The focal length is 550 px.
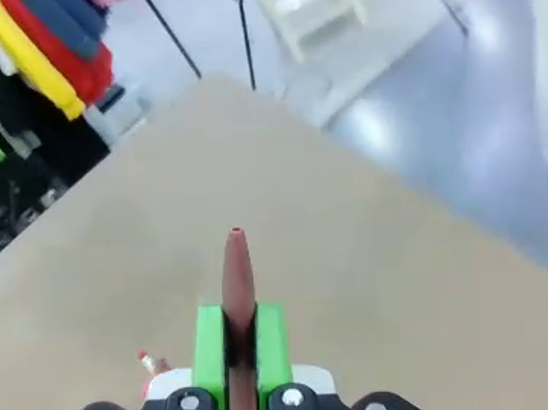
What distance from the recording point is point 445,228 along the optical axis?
1.663 feet

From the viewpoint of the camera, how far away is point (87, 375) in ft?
1.982

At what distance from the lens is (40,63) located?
162.7 cm

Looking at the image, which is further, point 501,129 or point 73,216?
point 501,129

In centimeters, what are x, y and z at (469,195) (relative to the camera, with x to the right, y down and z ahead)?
(63.1, -2.9, 170.3)

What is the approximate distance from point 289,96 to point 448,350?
7.305ft

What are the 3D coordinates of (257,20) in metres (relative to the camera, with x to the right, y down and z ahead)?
(-0.092, -1.122, 3.236)

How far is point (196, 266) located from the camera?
64.3 centimetres

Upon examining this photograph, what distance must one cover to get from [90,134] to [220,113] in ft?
4.355

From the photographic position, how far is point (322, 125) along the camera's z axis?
7.550ft

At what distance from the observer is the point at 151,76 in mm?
3354

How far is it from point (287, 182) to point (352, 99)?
1734mm

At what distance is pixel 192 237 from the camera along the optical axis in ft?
2.245

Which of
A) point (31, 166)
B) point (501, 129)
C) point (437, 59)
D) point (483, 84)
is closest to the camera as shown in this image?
point (501, 129)

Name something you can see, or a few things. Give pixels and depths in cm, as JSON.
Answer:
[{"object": "dark reddish-brown pen", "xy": [236, 284], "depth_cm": 14.5}]

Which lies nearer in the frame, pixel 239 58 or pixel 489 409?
pixel 489 409

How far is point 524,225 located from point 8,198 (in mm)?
2520

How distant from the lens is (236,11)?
3.415 meters
